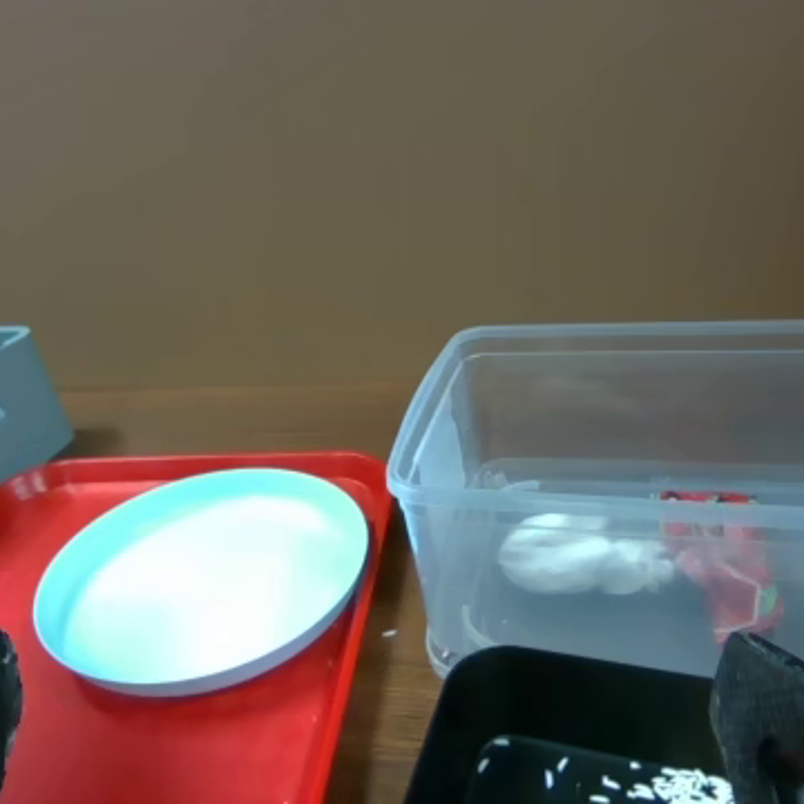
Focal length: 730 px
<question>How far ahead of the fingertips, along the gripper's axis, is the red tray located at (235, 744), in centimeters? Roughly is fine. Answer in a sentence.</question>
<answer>Depth-wise, along the approach, the red tray located at (235, 744) lies in front of the fingers by 15 cm.</answer>
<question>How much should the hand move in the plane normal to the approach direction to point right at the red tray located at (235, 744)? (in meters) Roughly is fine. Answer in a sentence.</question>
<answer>In the end effector's frame, pointing the fingers straight at the red tray located at (235, 744) calls for a shift of 0.06 m to the left and 0.19 m down.</answer>
